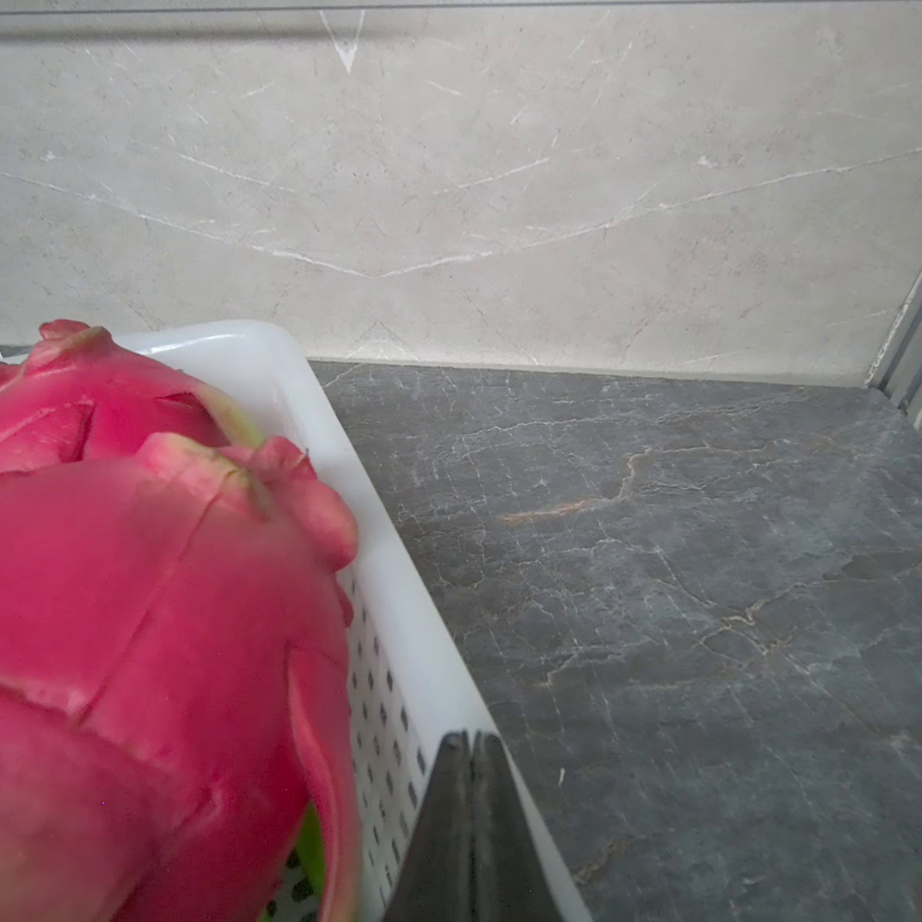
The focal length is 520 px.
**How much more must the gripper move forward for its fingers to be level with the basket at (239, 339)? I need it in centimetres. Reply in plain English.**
The basket at (239, 339) is 14.2 cm ahead.

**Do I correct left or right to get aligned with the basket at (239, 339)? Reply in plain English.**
left

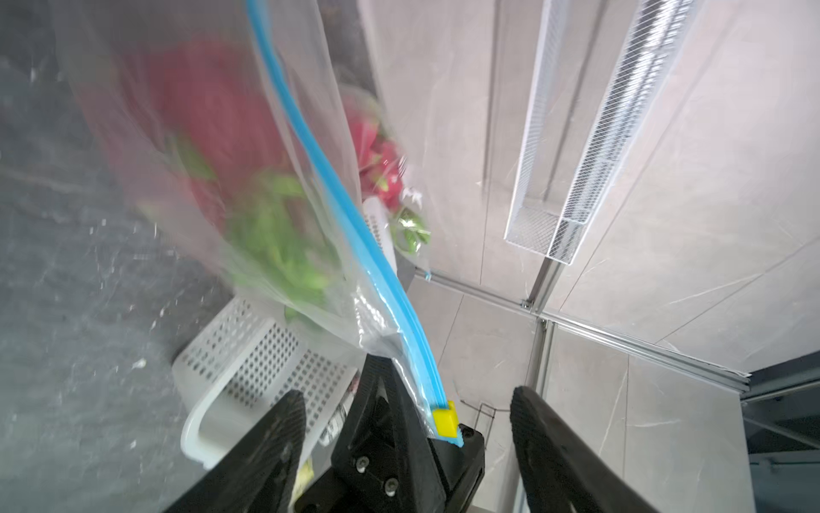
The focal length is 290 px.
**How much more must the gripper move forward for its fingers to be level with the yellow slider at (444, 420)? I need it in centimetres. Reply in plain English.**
The yellow slider at (444, 420) is 2.3 cm ahead.

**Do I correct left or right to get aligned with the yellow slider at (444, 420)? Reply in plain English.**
right

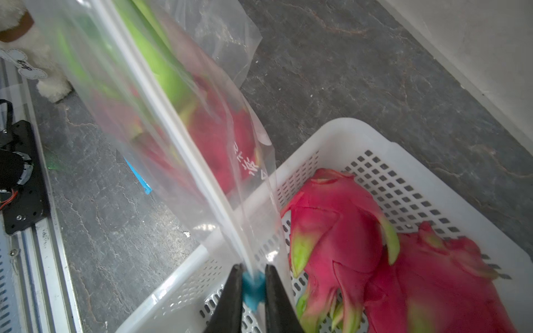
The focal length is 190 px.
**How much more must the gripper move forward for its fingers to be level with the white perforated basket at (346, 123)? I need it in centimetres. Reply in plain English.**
The white perforated basket at (346, 123) is 13.9 cm ahead.

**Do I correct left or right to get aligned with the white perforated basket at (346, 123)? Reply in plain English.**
right

